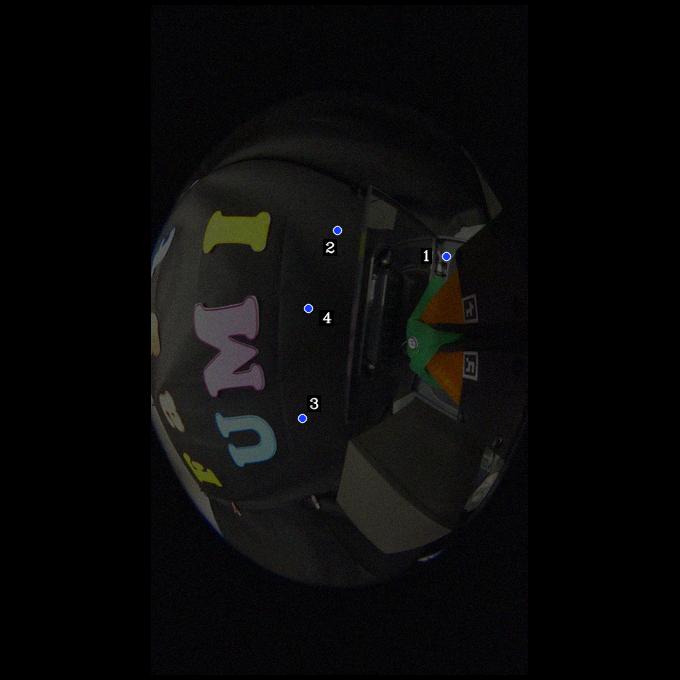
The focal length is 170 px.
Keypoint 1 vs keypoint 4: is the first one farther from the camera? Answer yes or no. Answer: No
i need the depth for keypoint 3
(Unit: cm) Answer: 68.3 cm
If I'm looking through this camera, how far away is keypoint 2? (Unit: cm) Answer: 61.1 cm
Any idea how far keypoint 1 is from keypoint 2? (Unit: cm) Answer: 50.6 cm
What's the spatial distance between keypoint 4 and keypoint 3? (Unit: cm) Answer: 48.7 cm
